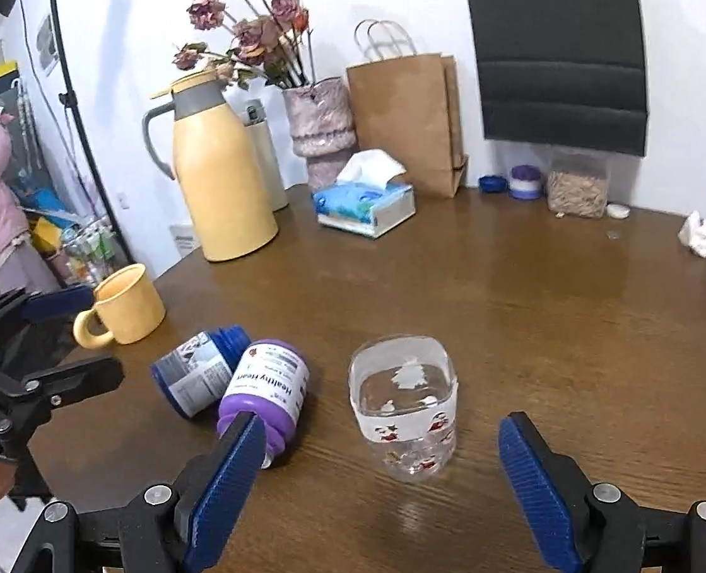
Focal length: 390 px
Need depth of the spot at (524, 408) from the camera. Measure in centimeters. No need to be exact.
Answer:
Estimated at 28 centimeters.
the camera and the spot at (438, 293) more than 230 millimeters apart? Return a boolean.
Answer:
true
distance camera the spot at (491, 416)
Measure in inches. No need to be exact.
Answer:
11 inches from the camera.
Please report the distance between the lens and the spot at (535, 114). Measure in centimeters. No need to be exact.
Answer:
Depth: 47 centimeters.
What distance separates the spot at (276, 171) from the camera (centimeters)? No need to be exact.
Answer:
Maybe 75 centimeters.
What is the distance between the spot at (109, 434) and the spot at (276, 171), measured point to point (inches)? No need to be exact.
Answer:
They're about 23 inches apart.
